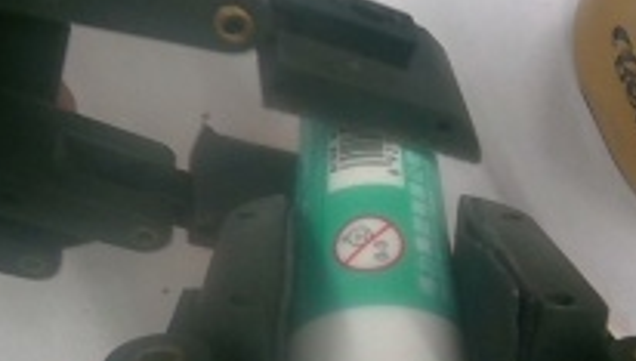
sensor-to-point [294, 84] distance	0.086 m
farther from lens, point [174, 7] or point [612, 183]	point [612, 183]
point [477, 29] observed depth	0.198 m
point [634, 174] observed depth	0.174 m
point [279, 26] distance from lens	0.096 m
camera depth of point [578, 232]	0.182 m
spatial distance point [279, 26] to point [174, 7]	0.015 m
